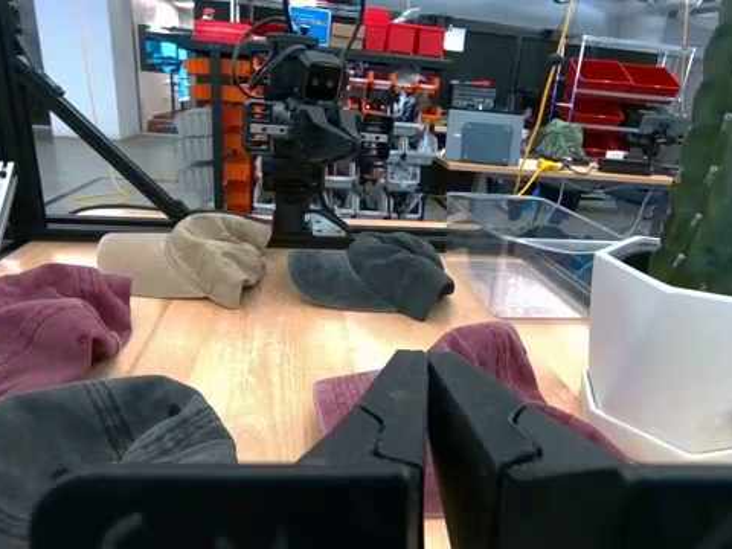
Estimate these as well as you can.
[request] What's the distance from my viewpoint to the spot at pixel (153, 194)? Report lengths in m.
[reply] Around 0.686 m
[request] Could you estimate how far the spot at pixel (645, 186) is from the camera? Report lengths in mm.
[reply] Around 2453 mm
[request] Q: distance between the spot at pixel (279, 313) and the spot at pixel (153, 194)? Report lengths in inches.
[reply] Around 11.7 in
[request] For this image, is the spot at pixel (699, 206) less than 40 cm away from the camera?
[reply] Yes
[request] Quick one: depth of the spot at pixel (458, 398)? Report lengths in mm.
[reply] Around 78 mm
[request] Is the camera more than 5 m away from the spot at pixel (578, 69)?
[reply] No
